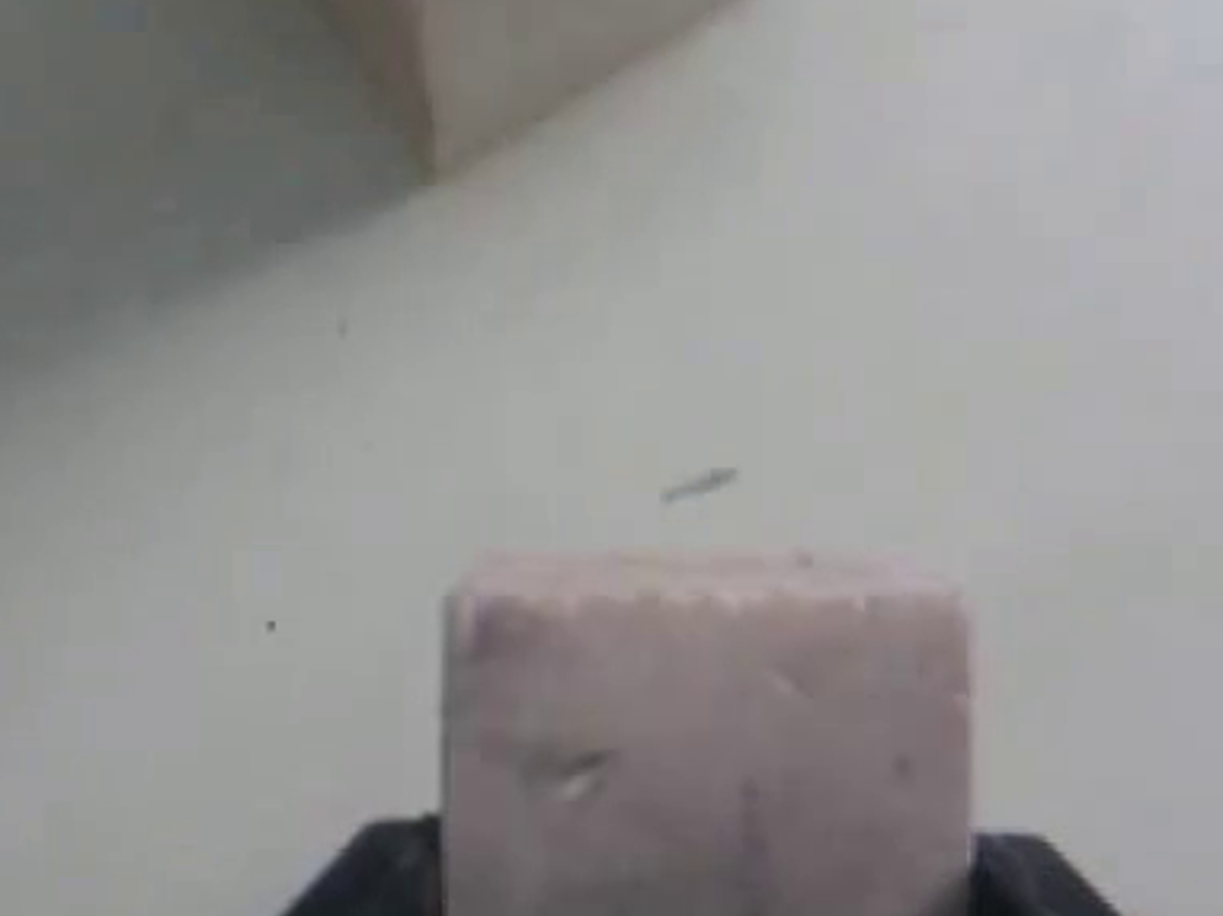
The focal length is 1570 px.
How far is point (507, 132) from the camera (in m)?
0.28
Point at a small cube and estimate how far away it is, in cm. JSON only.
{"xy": [705, 811], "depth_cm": 10.9}
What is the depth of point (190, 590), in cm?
26.4
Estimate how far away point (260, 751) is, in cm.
26.2
